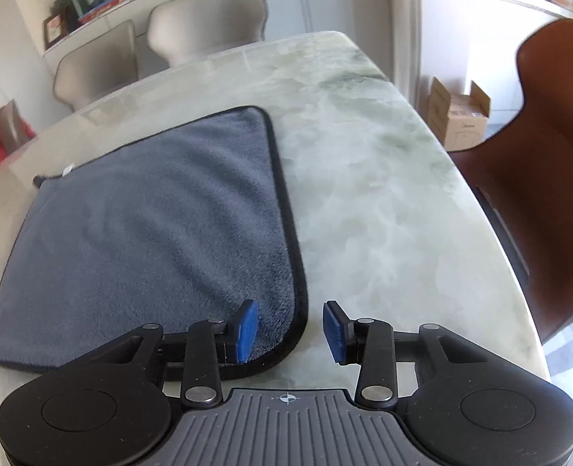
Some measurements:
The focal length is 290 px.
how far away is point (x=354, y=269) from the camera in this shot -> Point (x=354, y=269) sits about 18.2 centimeters away.
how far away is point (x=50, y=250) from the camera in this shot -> Point (x=50, y=250) sits about 24.4 centimeters away.
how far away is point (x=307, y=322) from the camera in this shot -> Point (x=307, y=322) sits about 16.7 centimeters away.
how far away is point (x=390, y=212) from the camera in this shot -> Point (x=390, y=212) sits about 20.2 centimeters away.
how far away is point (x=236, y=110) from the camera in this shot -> Point (x=236, y=110) sits about 32.4 centimeters away.
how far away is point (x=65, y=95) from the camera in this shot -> Point (x=65, y=95) sits about 90.5 centimeters away.
